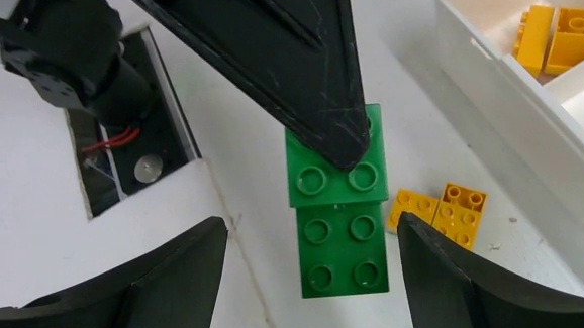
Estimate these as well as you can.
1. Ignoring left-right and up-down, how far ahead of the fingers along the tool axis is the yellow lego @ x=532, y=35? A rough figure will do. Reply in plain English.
The along-axis distance from the fingertips to the yellow lego @ x=532, y=35 works out to 21 cm.
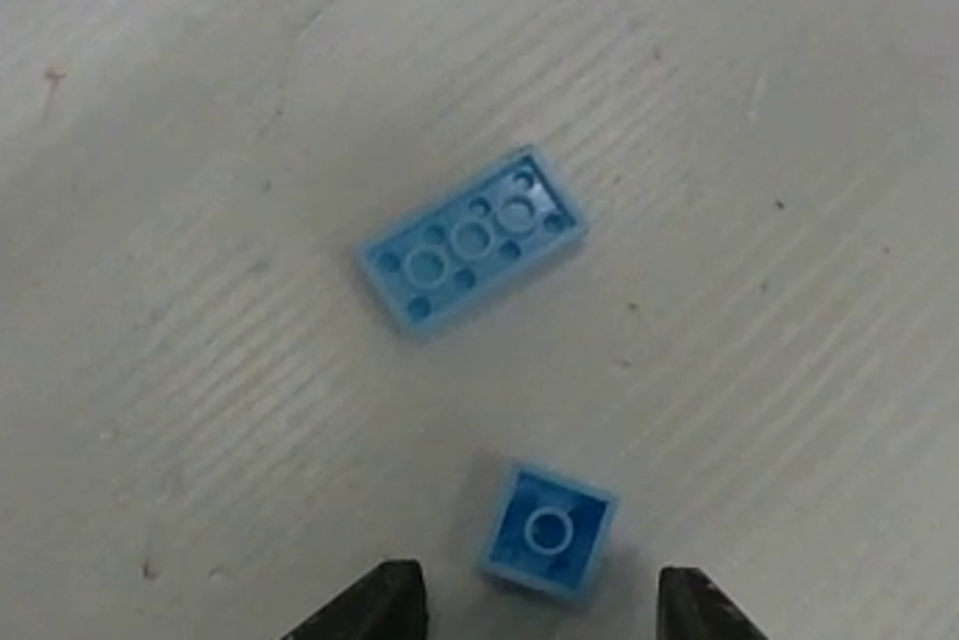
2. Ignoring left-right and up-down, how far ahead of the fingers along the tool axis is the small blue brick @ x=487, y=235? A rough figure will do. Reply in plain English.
The along-axis distance from the fingertips to the small blue brick @ x=487, y=235 works out to 5 cm.
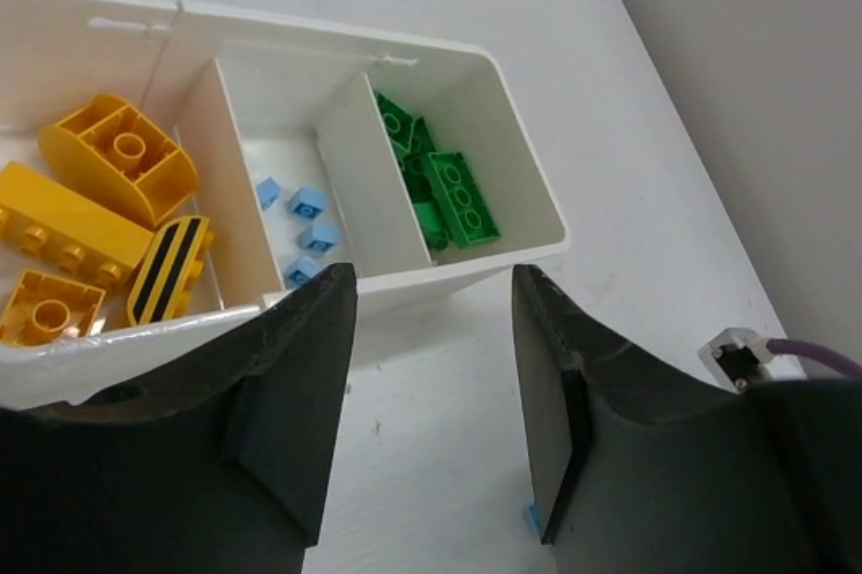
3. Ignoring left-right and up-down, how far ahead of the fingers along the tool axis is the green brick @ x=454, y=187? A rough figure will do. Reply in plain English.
The along-axis distance from the fingertips to the green brick @ x=454, y=187 works out to 19 cm.
